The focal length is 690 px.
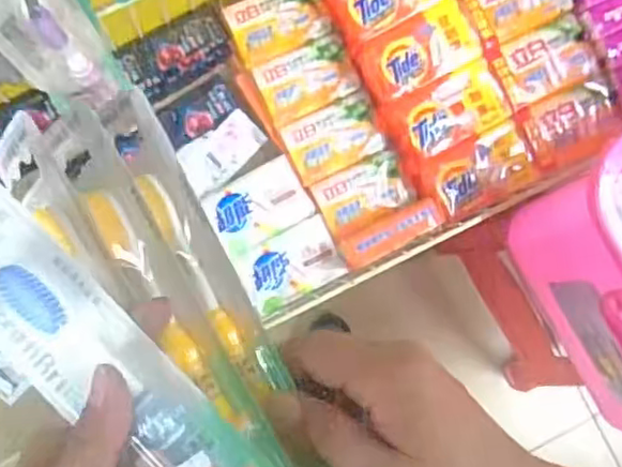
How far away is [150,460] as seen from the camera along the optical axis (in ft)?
0.82

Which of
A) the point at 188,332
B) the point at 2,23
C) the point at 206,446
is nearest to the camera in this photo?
the point at 206,446

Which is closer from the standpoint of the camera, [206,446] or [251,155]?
[206,446]

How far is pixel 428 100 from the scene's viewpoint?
699mm

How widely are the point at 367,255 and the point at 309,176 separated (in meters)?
0.10

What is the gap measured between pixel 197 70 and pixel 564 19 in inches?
14.85

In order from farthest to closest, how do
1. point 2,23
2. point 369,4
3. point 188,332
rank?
1. point 369,4
2. point 2,23
3. point 188,332

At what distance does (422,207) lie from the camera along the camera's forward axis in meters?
0.71

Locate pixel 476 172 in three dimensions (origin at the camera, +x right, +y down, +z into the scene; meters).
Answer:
(0.165, -0.060, 0.709)

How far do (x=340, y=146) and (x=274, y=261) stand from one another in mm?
137

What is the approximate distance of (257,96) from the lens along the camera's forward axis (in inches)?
28.15

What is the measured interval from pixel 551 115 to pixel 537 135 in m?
0.03

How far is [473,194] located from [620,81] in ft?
0.61

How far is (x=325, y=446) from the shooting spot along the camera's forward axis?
0.916 ft

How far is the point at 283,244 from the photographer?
28.06 inches

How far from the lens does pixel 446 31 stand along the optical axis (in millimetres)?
697

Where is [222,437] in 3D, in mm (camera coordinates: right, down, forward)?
(-34, 78, 259)

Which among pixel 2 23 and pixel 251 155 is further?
pixel 251 155

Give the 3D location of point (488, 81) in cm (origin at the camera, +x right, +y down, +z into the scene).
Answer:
(17.5, -15.0, 70.7)

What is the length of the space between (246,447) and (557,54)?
23.48 inches

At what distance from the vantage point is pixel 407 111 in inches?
27.66

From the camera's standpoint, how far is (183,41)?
2.335ft
